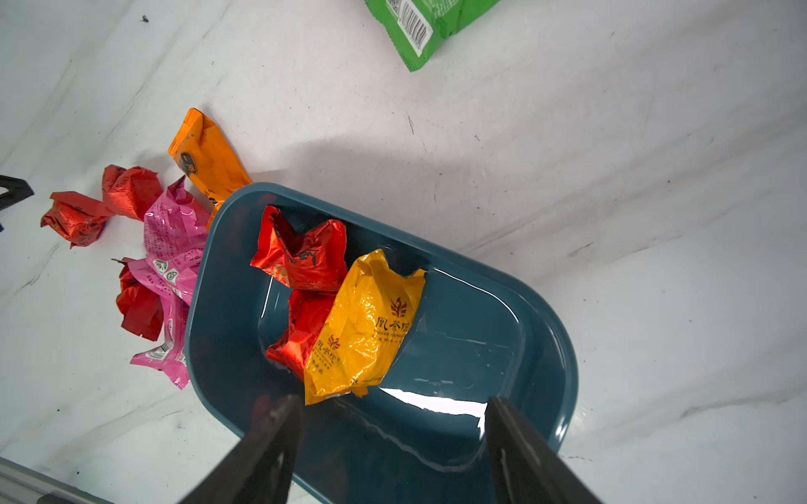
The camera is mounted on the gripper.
[request] If the robot turned its wrist camera as little as possible so that the red tea bag at 130,187 just slipped out of view, would it turn left or right?
[reply] right
[request] If a printer prints this photo starting from its top edge, which of the red sachet at 304,261 or the green snack packet at 418,23 gets printed first?
[reply] the green snack packet
